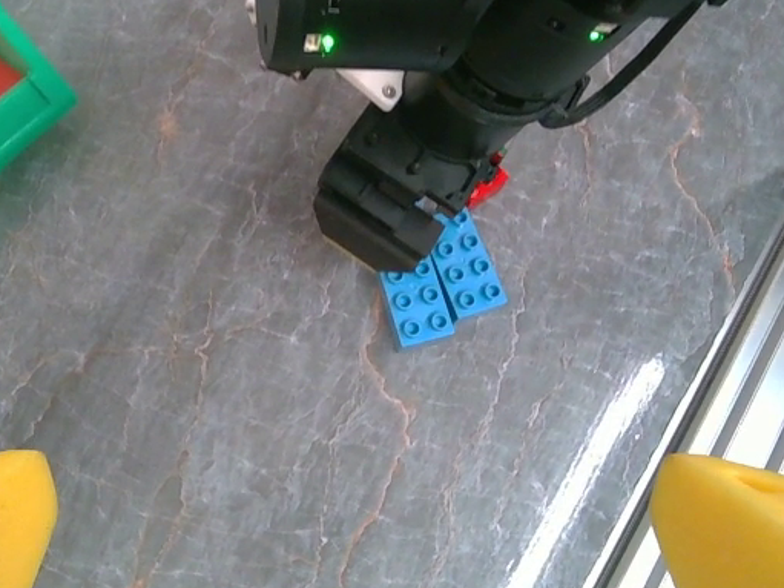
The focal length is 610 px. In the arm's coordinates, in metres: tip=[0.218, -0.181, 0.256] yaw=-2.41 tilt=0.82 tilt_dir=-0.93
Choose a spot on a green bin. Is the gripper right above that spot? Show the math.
Green bin: pixel (8, 131)
Going straight down, the gripper lands at: (313, 486)
Gap right in the picture ≈ -0.177 m
Gap up in the picture ≈ 0.192 m
Picture right, in the arm's axes = (cos(yaw), sin(yaw)) = (cos(-2.41), sin(-2.41)) = (-0.744, -0.668)
Picture up, in the arm's axes = (-sin(yaw), cos(yaw)) = (0.668, -0.744)
Move = gap right × picture right + gap up × picture up = -0.177 × (-0.744, -0.668) + 0.192 × (0.668, -0.744) = (0.260, -0.025) m
Target = tip + move = (0.218, -0.181) + (0.260, -0.025) = (0.478, -0.206) m
Distance to move = √(0.260² + (-0.025)²) = 0.261 m
Lined up (within 0.02 m)? 0.261 ≥ 0.02, so no
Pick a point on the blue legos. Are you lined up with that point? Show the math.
Blue legos: pixel (444, 289)
Going straight down, the gripper lands at: (313, 486)
Gap right in the picture ≈ 0.075 m
Gap up in the picture ≈ 0.106 m
Picture right, in the arm's axes = (cos(yaw), sin(yaw)) = (cos(-2.41), sin(-2.41)) = (-0.744, -0.668)
Picture up, in the arm's axes = (-sin(yaw), cos(yaw)) = (0.668, -0.744)
Move = gap right × picture right + gap up × picture up = 0.075 × (-0.744, -0.668) + 0.106 × (0.668, -0.744) = (0.015, -0.129) m
Target = tip + move = (0.218, -0.181) + (0.015, -0.129) = (0.233, -0.310) m
Distance to move = √(0.015² + (-0.129)²) = 0.130 m
Lined up (within 0.02 m)? 0.130 ≥ 0.02, so no
